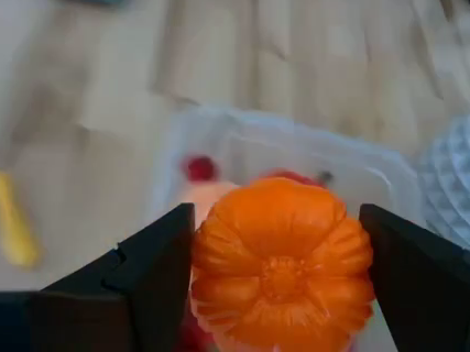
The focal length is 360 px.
The distance from the fingertips to the orange pumpkin seen at <283, 253> is 21 millimeters.
